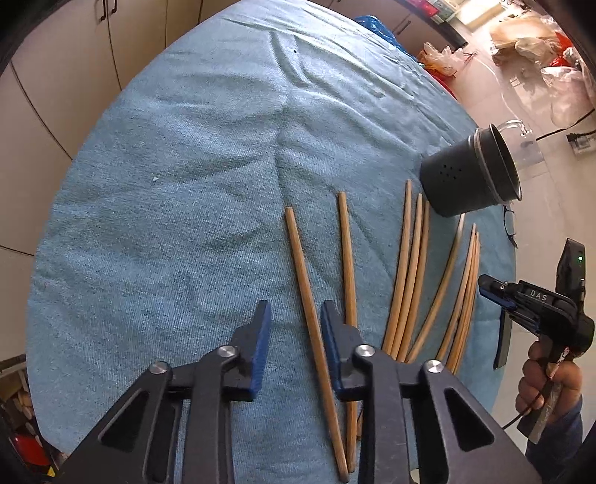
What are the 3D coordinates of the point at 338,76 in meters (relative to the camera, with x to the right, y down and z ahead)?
(0.047, -0.193, 0.200)

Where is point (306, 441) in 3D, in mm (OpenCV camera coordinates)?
(8, 141, 123)

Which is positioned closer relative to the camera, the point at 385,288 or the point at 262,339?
the point at 262,339

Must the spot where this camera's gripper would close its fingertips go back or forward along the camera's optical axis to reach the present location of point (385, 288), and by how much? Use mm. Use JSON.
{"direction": "forward", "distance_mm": 40}

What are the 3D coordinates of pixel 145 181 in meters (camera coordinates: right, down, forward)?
(-0.093, -0.042, 0.115)

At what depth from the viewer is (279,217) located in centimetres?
14.8

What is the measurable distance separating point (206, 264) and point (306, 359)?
3.41 inches

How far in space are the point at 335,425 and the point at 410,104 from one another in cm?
37.6

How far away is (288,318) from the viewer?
0.137m

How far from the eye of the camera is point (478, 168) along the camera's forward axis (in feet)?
0.483

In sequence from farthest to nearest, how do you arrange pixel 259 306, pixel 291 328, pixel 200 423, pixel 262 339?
pixel 291 328 → pixel 259 306 → pixel 262 339 → pixel 200 423

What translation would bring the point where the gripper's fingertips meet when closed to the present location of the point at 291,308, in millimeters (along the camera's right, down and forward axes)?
(-3, 2, 9)

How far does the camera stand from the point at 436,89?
32.0cm

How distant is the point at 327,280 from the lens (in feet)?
0.500

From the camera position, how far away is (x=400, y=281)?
0.566ft

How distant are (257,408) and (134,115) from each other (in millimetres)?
219

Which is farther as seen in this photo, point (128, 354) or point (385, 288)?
point (385, 288)

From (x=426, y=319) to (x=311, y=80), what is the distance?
0.256 metres

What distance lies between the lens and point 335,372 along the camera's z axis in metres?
0.075

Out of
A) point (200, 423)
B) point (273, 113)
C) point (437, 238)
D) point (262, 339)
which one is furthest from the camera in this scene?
point (437, 238)

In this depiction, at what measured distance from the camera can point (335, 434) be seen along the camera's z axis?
0.126 m

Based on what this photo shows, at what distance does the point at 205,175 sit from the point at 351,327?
0.123 m

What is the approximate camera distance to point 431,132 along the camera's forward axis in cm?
25.3

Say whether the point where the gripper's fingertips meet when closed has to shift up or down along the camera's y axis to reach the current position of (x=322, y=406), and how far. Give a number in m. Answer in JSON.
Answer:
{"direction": "down", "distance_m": 0.078}

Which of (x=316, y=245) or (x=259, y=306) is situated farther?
(x=316, y=245)

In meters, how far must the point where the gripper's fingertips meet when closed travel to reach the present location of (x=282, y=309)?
0.011

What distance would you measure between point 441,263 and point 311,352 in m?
0.167
